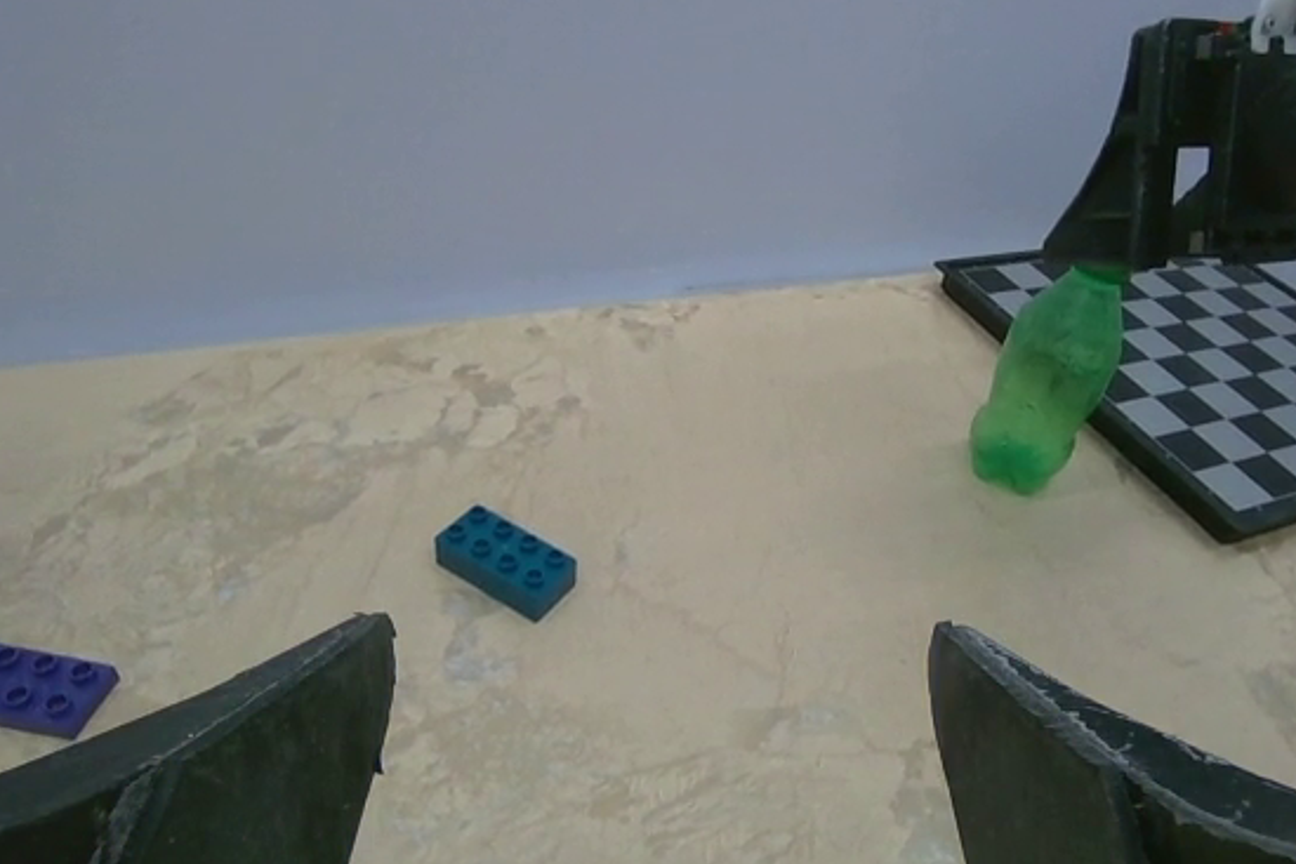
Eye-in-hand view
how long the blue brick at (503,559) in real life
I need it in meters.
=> close to 0.068 m
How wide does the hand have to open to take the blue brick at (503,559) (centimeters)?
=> Maybe 3.5 cm.
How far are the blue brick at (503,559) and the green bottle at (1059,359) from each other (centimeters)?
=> It's about 31.1 cm.
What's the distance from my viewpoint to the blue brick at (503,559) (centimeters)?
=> Looks like 44.0 cm.
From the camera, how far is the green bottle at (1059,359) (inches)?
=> Roughly 19.5 in from the viewpoint.
